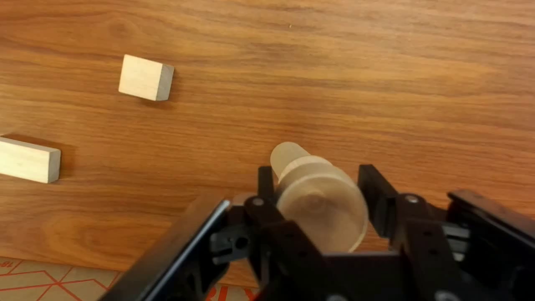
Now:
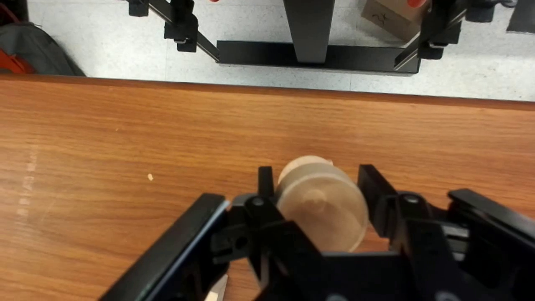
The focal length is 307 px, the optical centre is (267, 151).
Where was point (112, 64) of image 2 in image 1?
out of view
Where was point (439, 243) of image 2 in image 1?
on the gripper
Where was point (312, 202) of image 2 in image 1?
moved
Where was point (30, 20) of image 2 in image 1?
out of view
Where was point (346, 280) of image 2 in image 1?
on the gripper
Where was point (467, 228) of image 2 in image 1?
on the gripper
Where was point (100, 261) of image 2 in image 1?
[48, 64]
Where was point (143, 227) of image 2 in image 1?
[92, 25]
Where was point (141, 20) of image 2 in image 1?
out of view
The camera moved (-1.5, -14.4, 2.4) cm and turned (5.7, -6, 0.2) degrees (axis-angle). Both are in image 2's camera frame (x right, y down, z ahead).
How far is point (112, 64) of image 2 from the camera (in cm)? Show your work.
In image 1: out of view, so can't triangulate
Depth ≈ 110.2 cm
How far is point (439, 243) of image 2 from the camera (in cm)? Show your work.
In image 1: it moves with the camera, so can't triangulate
Depth ≈ 9.2 cm
